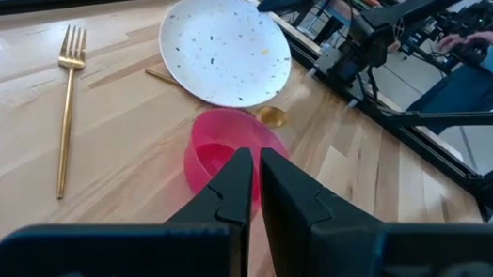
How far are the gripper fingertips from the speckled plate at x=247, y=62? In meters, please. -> 0.395 meters
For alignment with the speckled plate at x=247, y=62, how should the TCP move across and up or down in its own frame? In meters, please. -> 0.012 meters right, 0.039 meters down
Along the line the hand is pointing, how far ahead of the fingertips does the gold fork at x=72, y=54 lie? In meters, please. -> 0.264 meters
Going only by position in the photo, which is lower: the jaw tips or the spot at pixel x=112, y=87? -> the jaw tips
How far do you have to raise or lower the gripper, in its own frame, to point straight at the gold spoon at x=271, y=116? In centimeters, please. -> 11.0 centimeters down
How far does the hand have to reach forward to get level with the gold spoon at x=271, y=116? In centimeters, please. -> 33.3 centimeters
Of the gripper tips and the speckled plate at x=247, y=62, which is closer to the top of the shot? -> the speckled plate at x=247, y=62
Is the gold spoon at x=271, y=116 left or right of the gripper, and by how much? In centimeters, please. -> 4.6 centimeters right
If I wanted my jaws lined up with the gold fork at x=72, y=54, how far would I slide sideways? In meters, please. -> 0.202 meters left
